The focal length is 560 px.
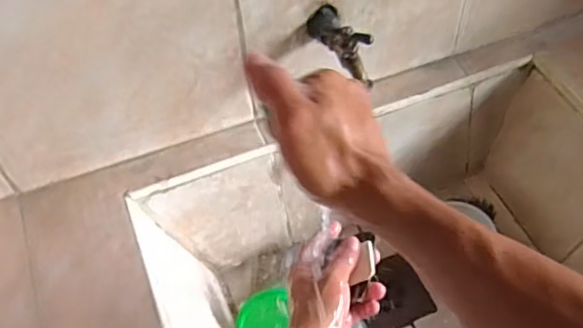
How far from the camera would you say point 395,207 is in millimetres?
284

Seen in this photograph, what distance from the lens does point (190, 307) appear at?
673mm

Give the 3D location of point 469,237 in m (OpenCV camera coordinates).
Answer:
(0.087, 0.036, 0.264)

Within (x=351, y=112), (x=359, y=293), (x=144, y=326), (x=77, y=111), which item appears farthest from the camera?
(x=77, y=111)

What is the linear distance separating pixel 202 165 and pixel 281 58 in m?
0.167

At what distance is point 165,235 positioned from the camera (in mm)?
735

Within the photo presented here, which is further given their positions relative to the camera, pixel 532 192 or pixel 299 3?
pixel 532 192

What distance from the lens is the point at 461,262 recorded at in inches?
10.45

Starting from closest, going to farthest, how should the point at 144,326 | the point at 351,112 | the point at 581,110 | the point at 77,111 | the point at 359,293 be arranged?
the point at 351,112
the point at 359,293
the point at 144,326
the point at 77,111
the point at 581,110

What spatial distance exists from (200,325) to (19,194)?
275 millimetres

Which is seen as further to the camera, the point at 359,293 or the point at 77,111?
the point at 77,111

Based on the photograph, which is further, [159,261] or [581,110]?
[581,110]

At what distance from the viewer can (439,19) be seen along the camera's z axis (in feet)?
2.535

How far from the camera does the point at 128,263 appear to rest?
2.099ft

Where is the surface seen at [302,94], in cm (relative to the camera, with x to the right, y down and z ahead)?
(0.7, -3.5, 30.3)

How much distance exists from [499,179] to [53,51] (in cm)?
64.3

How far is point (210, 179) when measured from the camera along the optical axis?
0.733 m

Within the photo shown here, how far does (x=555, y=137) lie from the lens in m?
0.785

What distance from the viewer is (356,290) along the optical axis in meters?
0.470

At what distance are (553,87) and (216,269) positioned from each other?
0.553 meters

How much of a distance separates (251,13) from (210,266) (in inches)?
14.32

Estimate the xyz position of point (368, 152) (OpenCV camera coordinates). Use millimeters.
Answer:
(42, -5, 301)

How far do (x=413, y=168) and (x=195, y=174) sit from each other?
338 millimetres
